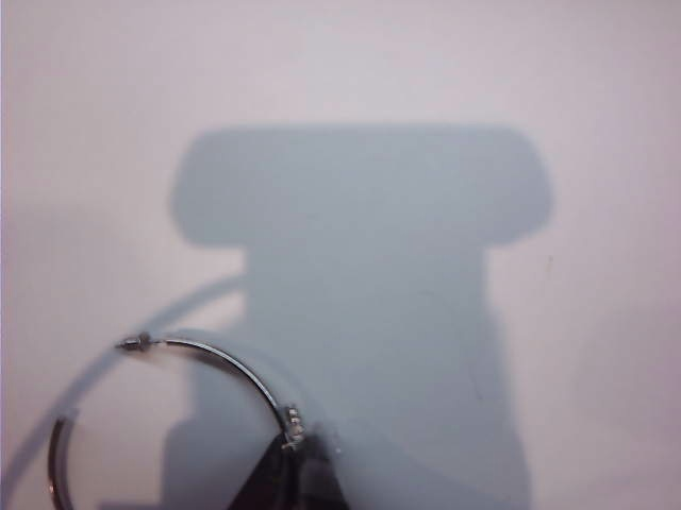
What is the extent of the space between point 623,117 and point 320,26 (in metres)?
0.069

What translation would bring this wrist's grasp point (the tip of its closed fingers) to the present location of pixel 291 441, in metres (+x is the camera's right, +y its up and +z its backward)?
(-0.003, -0.002, -0.005)

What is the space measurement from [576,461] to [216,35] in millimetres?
121

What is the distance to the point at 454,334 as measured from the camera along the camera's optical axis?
0.105 metres

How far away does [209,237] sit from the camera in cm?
10.7

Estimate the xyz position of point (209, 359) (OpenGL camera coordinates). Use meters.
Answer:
(-0.030, -0.023, -0.106)

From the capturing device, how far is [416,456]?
0.105m

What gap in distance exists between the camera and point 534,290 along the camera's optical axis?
4.15 inches

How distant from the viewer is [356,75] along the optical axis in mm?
107

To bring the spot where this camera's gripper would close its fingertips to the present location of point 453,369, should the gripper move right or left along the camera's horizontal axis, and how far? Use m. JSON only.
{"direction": "right", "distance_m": 0.032}

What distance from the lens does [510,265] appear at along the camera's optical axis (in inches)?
4.16

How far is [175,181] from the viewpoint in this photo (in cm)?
10.8

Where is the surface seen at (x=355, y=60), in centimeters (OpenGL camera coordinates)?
(0.2, 4.3, -10.7)

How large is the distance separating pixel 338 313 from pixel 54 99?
0.261ft

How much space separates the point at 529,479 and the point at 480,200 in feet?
0.200

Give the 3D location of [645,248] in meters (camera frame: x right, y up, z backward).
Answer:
(0.065, 0.001, -0.105)

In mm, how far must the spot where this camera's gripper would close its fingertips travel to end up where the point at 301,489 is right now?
11

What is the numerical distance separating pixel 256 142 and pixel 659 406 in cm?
10.4

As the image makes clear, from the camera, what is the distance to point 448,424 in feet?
0.344

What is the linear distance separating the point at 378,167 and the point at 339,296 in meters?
0.030

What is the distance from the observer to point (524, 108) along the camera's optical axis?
4.19 inches
